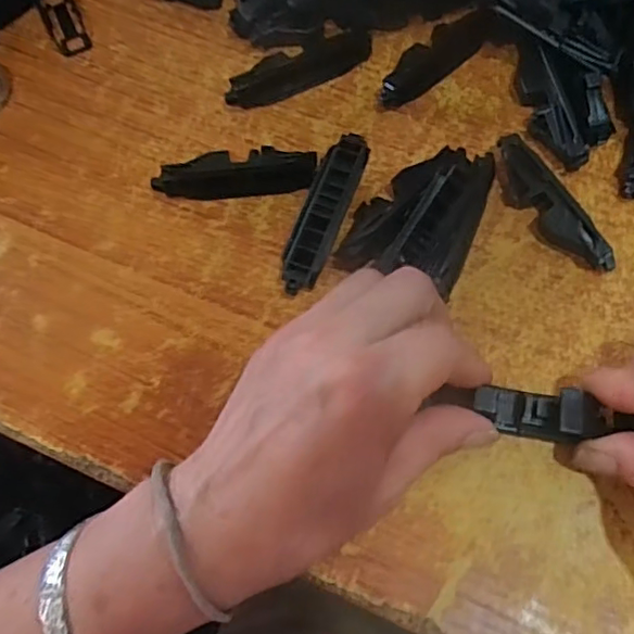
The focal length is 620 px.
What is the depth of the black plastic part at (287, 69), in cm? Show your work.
Endpoints: (224, 98), (372, 40)
True size ≈ 8.5 cm
Size in the image = √((372 − 224)² + (98 − 40)²) = 159 px
Depth = focal length × true size / size in the image = 620 × 8.5 / 159 = 33.1 cm
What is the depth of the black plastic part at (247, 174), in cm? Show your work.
Endpoints: (150, 181), (316, 165)
True size ≈ 8.3 cm
Size in the image = √((316 − 150)² + (181 − 165)²) = 167 px
Depth = focal length × true size / size in the image = 620 × 8.3 / 167 = 30.8 cm
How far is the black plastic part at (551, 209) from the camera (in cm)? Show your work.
Endpoints: (499, 138), (610, 271)
True size ≈ 8.3 cm
Size in the image = √((610 − 499)² + (271 − 138)²) = 173 px
Depth = focal length × true size / size in the image = 620 × 8.3 / 173 = 29.7 cm
